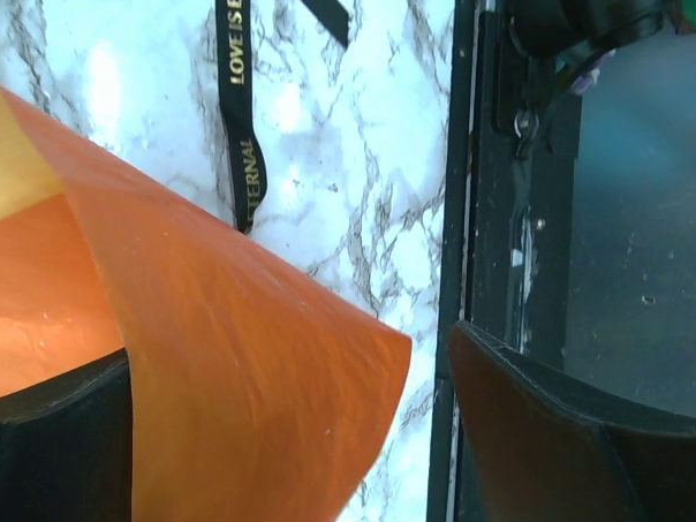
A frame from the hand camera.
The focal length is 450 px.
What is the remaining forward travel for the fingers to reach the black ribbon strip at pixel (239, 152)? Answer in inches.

7.1 in

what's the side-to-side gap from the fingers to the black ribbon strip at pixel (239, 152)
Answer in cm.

Left: 6.2 cm

